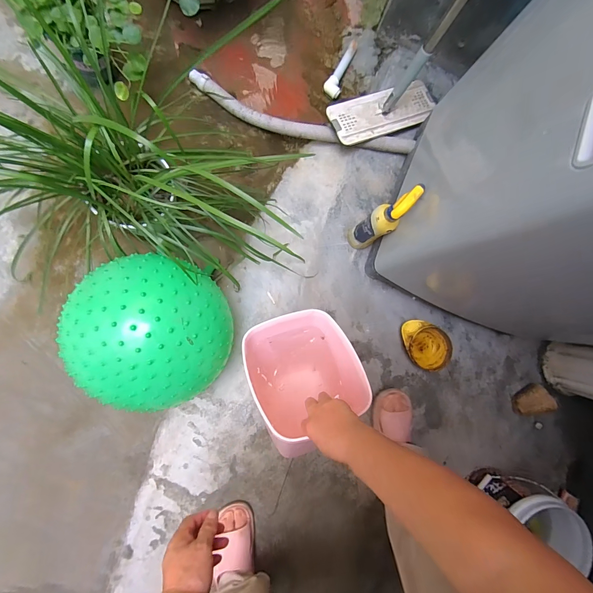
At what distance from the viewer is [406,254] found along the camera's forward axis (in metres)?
0.815

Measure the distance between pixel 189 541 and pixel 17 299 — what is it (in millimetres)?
714

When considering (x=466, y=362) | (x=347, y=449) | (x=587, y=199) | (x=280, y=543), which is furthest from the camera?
(x=466, y=362)

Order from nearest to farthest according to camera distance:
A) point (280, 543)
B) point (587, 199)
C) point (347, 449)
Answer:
point (347, 449) < point (587, 199) < point (280, 543)

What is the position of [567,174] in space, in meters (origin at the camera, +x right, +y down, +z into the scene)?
(0.644, -0.290, 0.747)

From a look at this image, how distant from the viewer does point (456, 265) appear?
844 mm

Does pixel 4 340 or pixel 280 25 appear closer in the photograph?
pixel 4 340

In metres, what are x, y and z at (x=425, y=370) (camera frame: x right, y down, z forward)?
(0.362, 0.207, 0.880)

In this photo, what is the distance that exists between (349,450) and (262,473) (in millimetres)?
466

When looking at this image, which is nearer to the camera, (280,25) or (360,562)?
(360,562)

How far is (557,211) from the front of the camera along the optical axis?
80.8 cm

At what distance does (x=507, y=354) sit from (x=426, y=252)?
1.395 feet

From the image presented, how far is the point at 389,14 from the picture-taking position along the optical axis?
0.822 meters

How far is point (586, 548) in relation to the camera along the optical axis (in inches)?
28.47

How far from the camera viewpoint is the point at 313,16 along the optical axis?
95.2cm

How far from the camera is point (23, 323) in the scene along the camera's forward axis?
75.6 cm

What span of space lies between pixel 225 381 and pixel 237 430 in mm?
123

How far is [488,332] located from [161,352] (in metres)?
0.894

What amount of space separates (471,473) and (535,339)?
1.479ft

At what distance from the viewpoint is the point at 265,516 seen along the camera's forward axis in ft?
2.583

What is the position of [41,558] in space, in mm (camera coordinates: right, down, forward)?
(-609, 627, 752)

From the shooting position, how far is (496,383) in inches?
36.50

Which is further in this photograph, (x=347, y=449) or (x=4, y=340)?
(x=4, y=340)
